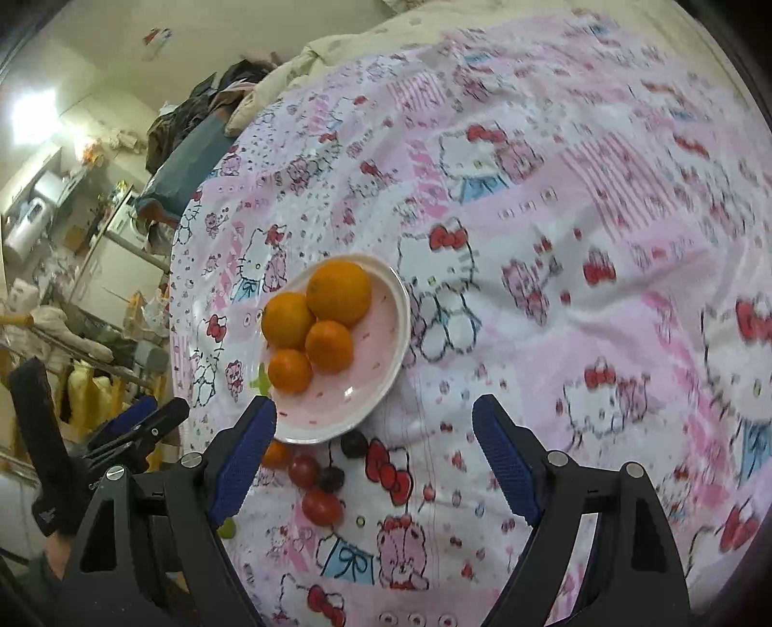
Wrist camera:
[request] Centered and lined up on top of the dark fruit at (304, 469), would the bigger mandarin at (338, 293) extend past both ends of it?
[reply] Yes
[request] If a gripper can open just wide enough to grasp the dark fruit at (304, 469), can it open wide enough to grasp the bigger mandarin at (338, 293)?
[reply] No
